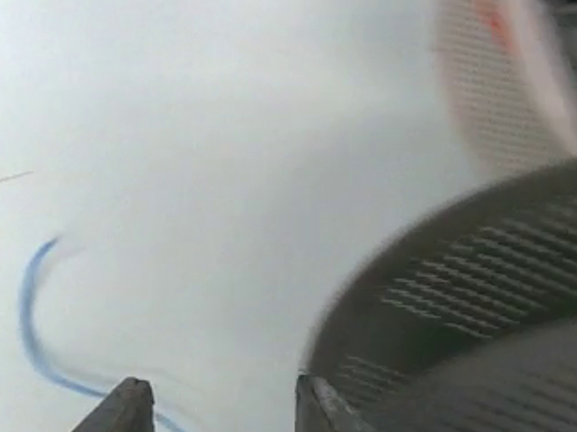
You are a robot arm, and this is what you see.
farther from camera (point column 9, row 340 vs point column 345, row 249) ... point column 345, row 249
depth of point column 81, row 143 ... 0.337 m
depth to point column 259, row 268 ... 0.352 m
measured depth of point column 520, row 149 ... 0.403 m
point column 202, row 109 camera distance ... 0.357 m
